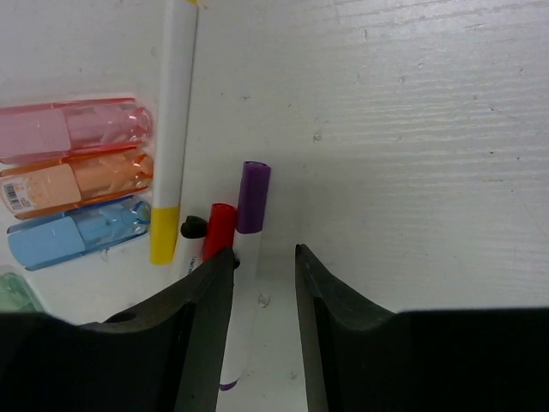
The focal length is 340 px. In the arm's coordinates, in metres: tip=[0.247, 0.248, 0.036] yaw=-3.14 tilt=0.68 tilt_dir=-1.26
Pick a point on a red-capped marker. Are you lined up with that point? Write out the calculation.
Red-capped marker: at (219, 225)
Going straight down, the gripper lands at: (269, 245)
Gap right in the image: about -0.022 m
Gap up in the image: about 0.010 m
Image right, in the arm's axes = (cos(yaw), sin(yaw)) = (cos(-3.14), sin(-3.14)) = (-1.000, -0.002)
Image up, in the arm's axes = (-sin(yaw), cos(yaw)) = (0.002, -1.000)
Move = gap right * image right + gap up * image up = -0.022 * (-1.000, -0.002) + 0.010 * (0.002, -1.000) = (0.022, -0.010) m
Target = tip + move = (0.247, 0.248) + (0.022, -0.010) = (0.269, 0.238) m
Length of the move = sqrt(0.022^2 + (-0.010)^2) = 0.024 m
Lined up (within 0.02 m)? 0.024 >= 0.02, so no
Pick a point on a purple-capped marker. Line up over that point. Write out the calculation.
Purple-capped marker: at (253, 197)
Going straight down, the gripper lands at: (269, 245)
Gap right in the image: about -0.005 m
Gap up in the image: about 0.024 m
Image right, in the arm's axes = (cos(yaw), sin(yaw)) = (cos(-3.14), sin(-3.14)) = (-1.000, -0.002)
Image up, in the arm's axes = (-sin(yaw), cos(yaw)) = (0.002, -1.000)
Move = gap right * image right + gap up * image up = -0.005 * (-1.000, -0.002) + 0.024 * (0.002, -1.000) = (0.005, -0.024) m
Target = tip + move = (0.247, 0.248) + (0.005, -0.024) = (0.252, 0.224) m
Length of the move = sqrt(0.005^2 + (-0.024)^2) = 0.025 m
Lined up before moving (within 0.02 m)? 0.025 >= 0.02, so no
